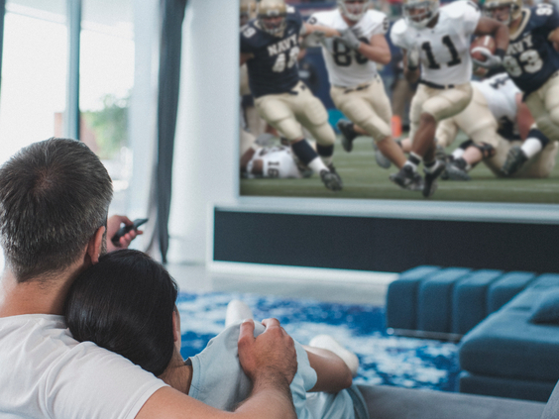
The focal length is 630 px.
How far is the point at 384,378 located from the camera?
3.31 meters

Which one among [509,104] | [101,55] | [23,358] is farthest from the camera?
[101,55]

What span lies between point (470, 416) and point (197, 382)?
34.6 inches

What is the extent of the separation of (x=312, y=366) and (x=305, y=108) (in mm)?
5536

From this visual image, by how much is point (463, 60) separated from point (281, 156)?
7.20 ft

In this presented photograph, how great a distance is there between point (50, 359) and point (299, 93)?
19.6 feet

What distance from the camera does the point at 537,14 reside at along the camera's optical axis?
221 inches

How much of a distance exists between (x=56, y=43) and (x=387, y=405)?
5.61 meters

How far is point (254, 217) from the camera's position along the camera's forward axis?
7.05 metres

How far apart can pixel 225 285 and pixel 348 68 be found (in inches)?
101

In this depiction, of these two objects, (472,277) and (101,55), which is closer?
(472,277)

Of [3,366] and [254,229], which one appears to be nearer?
[3,366]

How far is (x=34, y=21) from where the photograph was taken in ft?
19.5

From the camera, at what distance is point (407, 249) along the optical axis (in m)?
6.24

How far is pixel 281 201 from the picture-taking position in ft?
23.0

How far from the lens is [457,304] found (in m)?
3.95

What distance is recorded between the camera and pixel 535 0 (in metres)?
5.61

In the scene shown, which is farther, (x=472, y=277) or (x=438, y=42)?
(x=438, y=42)

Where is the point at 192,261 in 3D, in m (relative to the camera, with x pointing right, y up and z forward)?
(-1.05, -0.63, 7.69)

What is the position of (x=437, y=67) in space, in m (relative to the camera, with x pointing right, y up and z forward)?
(1.55, 1.39, 6.06)

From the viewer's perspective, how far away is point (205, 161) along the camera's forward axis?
7526 millimetres

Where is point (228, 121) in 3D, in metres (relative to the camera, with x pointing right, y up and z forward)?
(-0.59, 1.02, 7.32)

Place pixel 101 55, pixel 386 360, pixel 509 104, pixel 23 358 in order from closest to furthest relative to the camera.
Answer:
1. pixel 23 358
2. pixel 386 360
3. pixel 509 104
4. pixel 101 55
